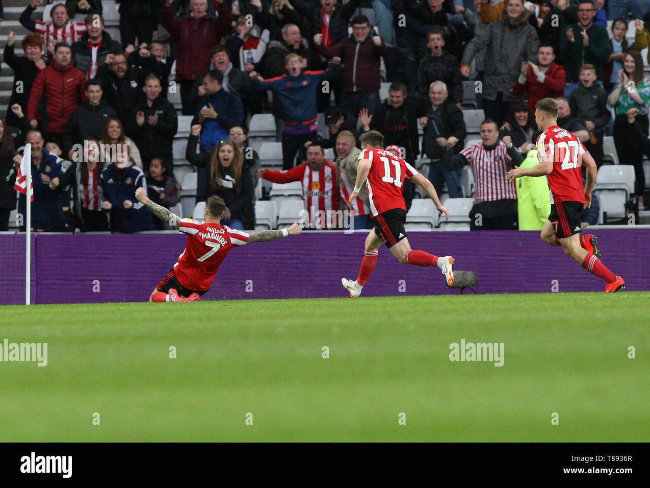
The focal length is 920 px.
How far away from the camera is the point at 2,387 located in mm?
5890

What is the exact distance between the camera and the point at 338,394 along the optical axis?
5730mm

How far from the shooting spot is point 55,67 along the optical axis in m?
14.5

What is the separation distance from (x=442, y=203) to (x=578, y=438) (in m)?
8.79

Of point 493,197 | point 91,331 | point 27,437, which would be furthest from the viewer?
point 493,197

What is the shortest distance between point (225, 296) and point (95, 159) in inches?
111

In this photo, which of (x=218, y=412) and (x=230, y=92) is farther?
(x=230, y=92)

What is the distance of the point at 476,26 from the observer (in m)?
14.6

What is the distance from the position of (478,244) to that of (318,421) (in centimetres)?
811

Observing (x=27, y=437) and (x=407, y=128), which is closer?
(x=27, y=437)

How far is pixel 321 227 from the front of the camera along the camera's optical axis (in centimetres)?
1344

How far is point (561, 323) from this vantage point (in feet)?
20.6

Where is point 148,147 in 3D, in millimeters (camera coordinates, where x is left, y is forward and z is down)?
(2679, 13933, -1460)

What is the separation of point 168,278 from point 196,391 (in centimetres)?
522

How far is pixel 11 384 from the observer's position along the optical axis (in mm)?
5921

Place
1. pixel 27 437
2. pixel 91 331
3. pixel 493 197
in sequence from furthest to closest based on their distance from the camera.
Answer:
pixel 493 197
pixel 91 331
pixel 27 437

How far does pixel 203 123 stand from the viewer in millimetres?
14034

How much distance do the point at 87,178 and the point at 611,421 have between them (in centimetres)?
997

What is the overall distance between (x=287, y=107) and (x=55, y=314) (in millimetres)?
7064

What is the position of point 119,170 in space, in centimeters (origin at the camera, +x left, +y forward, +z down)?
(300, 1338, -107)

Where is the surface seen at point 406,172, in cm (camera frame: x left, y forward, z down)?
(-95, 1078, -84)

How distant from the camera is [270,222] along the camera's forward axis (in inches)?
556

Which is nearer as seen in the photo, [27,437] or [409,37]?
[27,437]
